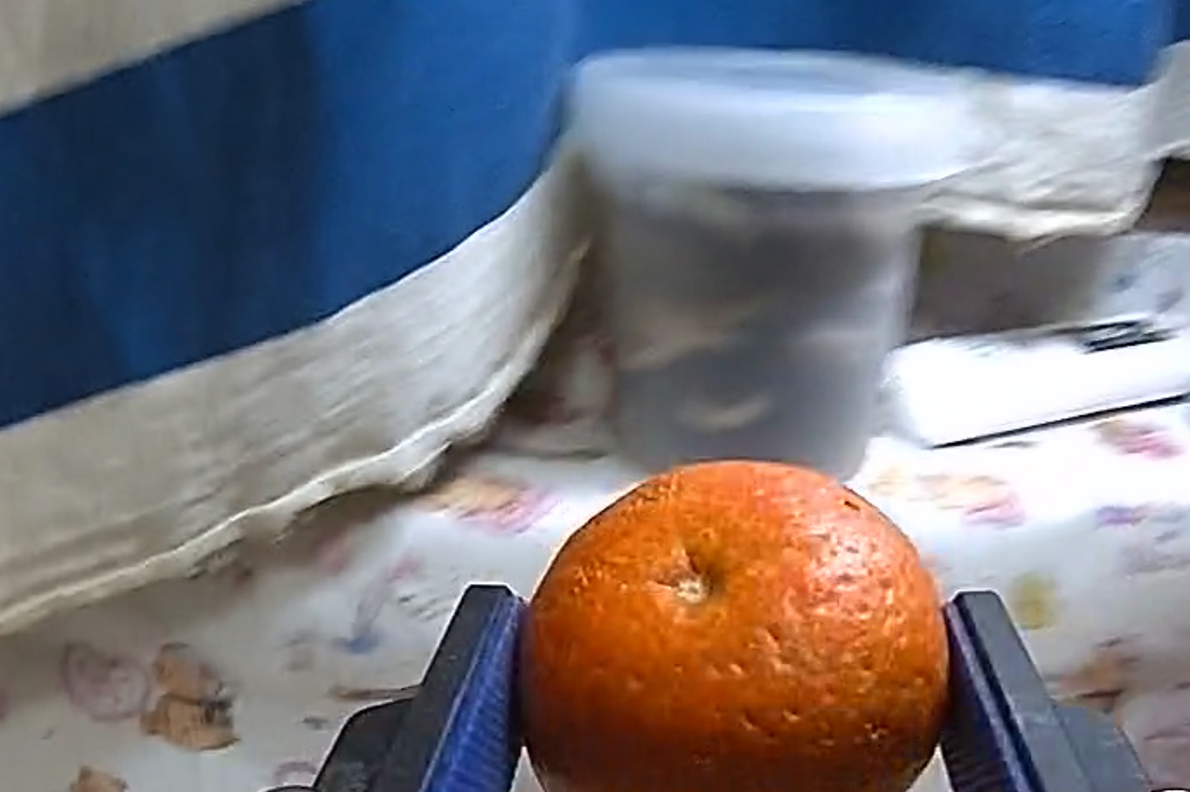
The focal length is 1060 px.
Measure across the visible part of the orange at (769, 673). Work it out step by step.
Real size ≈ 4.5 cm
Opposite edges: (519, 673), (946, 673)
Apparent size = 946 − 519 = 427 px
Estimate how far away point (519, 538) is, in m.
0.26
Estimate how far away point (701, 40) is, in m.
0.31
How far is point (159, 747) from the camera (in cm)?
25.4
